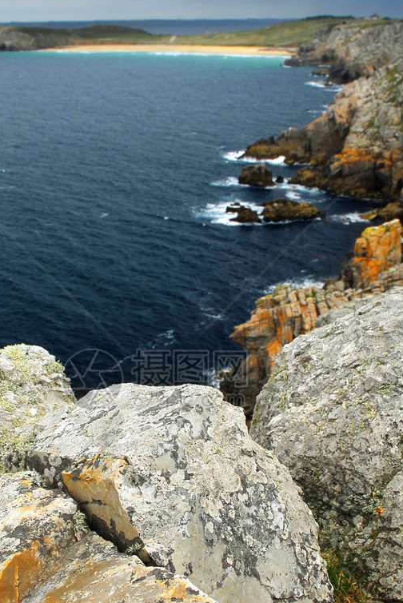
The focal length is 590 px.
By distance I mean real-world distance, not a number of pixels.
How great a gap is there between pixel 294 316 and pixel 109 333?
57.9 ft

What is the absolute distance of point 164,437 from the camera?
8.16 metres

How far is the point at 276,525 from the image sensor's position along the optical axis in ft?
26.8

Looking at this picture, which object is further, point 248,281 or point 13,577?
point 248,281

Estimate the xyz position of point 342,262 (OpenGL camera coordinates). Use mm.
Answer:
(16269, 4264, -71097)

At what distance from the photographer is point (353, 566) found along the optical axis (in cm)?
921

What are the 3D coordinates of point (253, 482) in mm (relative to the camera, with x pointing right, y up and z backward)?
(771, -2650, -8425)

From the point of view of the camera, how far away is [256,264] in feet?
231

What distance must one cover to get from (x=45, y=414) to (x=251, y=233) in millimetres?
70272

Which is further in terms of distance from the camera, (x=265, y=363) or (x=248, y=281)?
(x=248, y=281)

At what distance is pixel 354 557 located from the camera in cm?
926

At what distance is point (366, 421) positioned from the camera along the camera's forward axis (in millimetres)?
10266

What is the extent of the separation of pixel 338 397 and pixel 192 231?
6960cm

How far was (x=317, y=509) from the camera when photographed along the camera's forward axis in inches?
389

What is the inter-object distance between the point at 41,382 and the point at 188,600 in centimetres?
839

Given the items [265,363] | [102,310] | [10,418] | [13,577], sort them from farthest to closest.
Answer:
[102,310] → [265,363] → [10,418] → [13,577]

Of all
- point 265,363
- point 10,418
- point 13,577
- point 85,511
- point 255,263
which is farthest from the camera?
point 255,263

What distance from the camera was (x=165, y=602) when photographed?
19.5ft

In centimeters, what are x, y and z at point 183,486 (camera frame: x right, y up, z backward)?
(-24, -247, -763)

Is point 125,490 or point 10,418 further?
point 10,418

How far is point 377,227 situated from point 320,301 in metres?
13.9

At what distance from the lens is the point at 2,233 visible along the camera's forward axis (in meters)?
75.1

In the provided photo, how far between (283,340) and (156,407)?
109 feet
